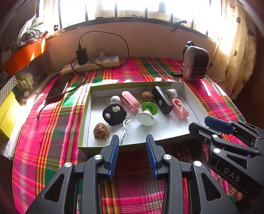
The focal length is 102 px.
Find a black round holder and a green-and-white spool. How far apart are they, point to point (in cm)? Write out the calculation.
Black round holder: at (114, 114), depth ≈ 18.3 cm
Green-and-white spool: at (147, 113), depth ≈ 17.0 cm
Offset in the image plane ≈ 5.8 cm
Depth offset = 18.3 - 17.0 = 1.3 cm
Total distance = √(offset in the image plane² + depth offset²) = √(5.8² + 1.3²) = 5.9 cm
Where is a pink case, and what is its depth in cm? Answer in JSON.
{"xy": [130, 101], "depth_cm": 20.1}
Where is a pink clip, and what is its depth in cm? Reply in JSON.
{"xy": [180, 108], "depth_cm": 20.8}
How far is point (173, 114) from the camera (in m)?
0.210
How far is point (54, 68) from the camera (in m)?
0.403
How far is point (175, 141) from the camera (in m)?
0.149
